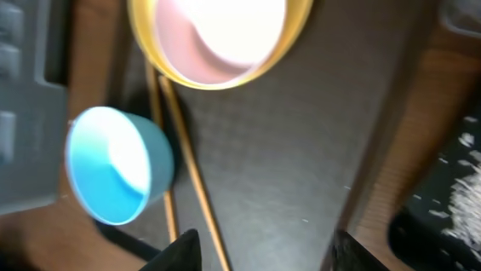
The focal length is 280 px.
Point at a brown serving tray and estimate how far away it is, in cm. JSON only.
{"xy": [317, 146], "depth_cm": 26.0}
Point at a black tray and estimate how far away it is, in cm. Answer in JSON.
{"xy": [427, 239], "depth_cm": 24.0}
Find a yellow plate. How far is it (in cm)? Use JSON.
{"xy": [146, 43], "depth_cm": 28.3}
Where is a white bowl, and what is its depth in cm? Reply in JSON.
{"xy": [223, 31], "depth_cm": 27.0}
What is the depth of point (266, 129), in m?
0.273
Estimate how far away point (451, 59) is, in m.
0.219
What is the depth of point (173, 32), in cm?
25.3
